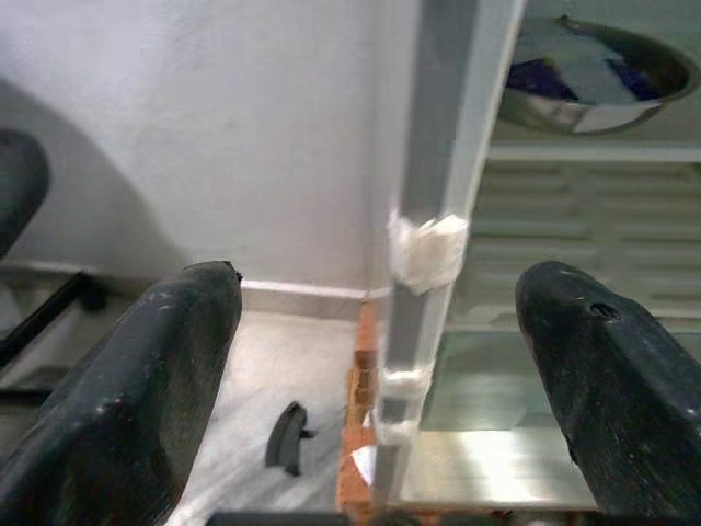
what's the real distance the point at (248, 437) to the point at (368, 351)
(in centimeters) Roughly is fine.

about 30 centimeters

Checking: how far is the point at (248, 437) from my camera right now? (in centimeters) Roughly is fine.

about 80 centimeters

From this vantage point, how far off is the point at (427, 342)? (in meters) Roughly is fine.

about 0.26 meters

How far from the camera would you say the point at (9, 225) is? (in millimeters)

about 553 millimeters

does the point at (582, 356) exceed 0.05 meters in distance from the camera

yes

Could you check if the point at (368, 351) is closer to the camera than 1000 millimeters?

yes

